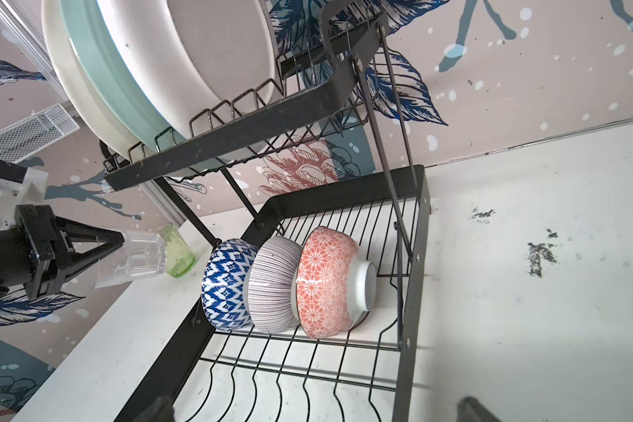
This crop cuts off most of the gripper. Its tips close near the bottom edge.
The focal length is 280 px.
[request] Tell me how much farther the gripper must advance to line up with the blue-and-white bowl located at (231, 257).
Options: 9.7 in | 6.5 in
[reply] 9.7 in
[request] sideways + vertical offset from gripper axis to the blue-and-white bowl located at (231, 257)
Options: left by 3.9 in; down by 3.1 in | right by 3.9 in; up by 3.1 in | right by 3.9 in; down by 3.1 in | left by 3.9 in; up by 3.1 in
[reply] left by 3.9 in; down by 3.1 in
